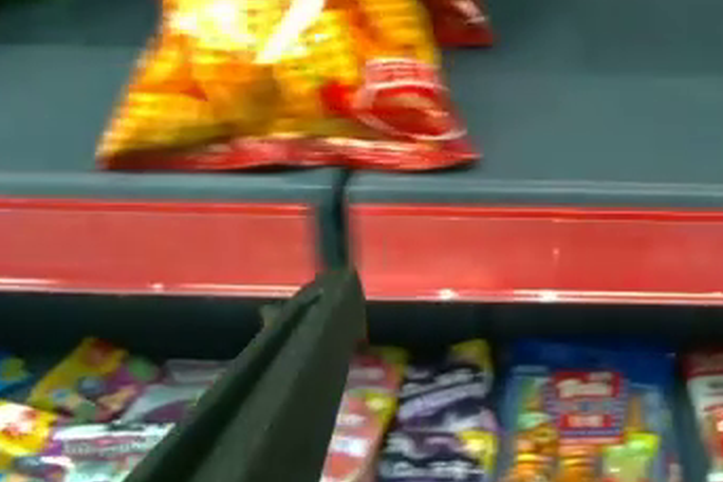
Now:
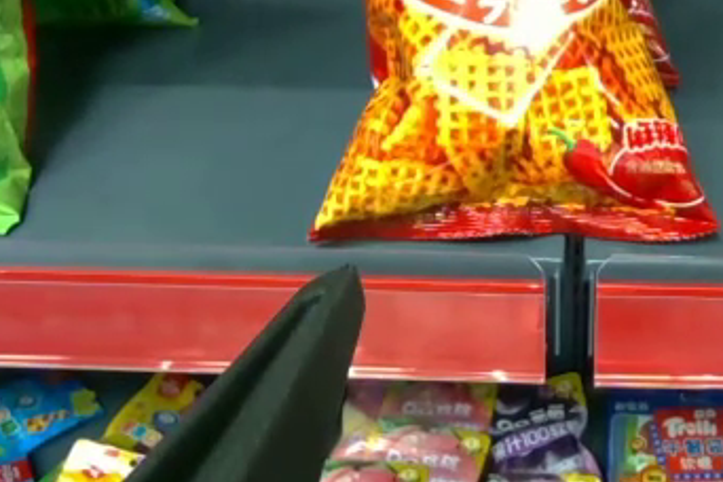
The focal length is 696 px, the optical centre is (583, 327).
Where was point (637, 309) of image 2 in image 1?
[393, 228]
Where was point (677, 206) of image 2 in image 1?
[434, 138]
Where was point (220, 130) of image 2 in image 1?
[60, 83]
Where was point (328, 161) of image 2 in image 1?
hidden
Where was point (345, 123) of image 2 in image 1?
hidden
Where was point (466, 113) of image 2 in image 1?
[218, 49]
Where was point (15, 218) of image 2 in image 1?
out of view
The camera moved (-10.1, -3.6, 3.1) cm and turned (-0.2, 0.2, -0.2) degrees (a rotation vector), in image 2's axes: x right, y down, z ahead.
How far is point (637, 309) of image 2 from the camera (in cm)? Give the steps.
In image 1: (393, 228)
Lens distortion: small
With the camera's turn undone = (393, 228) rotated by (0.2, -0.2, 0.2) degrees = (391, 225)
Shift in x = 391 − 637 = -246 px
Pixels from centre = 391 − 583 = -192 px
Depth = (focal length × move right − pixels from centre × move ahead) / shift = (696 × (-10.1) − (-192) × 3.1) / (-246) = (-7029.6 − (-595.2)) / (-246) = -6434.4 / (-246) = 26.2 cm
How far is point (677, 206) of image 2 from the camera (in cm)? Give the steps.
In image 1: (434, 138)
Lens distortion: small
With the camera's turn undone = (434, 138) rotated by (0.2, -0.2, 0.2) degrees = (432, 135)
Shift in x = 432 − 677 = -245 px
Pixels from centre = 432 − 583 = -151 px
Depth = (focal length × move right − pixels from centre × move ahead) / shift = (696 × (-10.1) − (-151) × 3.1) / (-245) = (-7029.6 − (-468.1)) / (-245) = -6561.5 / (-245) = 26.8 cm
